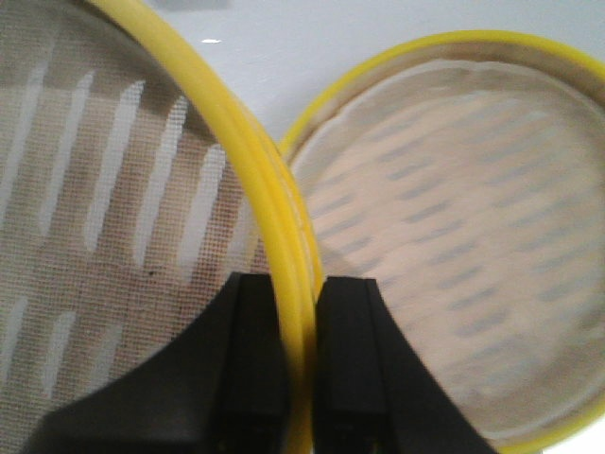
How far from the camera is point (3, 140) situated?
0.473 ft

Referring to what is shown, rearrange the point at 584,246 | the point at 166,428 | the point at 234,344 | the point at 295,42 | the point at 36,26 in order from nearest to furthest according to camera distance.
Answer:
the point at 166,428 < the point at 234,344 < the point at 36,26 < the point at 584,246 < the point at 295,42

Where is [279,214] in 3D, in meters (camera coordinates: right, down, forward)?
(-0.005, 0.002, 0.094)

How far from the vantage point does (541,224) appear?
0.260 m

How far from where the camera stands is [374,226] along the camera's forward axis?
0.271 m

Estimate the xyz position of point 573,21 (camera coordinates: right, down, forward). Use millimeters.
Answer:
(182, -125, 315)

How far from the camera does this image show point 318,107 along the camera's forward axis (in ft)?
0.831

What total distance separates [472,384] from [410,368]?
7.43 inches

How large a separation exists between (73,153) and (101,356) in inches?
2.44

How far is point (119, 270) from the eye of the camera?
142mm

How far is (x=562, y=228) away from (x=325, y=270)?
13.3 centimetres

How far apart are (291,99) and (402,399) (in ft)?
0.894

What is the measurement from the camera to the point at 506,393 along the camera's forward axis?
24.0 cm

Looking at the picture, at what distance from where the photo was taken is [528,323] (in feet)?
0.814

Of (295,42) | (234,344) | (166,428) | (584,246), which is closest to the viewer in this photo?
(166,428)

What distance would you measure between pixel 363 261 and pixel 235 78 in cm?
16.2

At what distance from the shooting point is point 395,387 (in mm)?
77

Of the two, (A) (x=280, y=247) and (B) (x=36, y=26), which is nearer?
(A) (x=280, y=247)

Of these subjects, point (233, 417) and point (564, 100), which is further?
point (564, 100)

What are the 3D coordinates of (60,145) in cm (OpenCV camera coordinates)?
(-7.5, -1.9, 14.4)

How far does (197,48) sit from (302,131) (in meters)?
0.136

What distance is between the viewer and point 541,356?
0.243 m

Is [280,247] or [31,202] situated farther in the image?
[31,202]
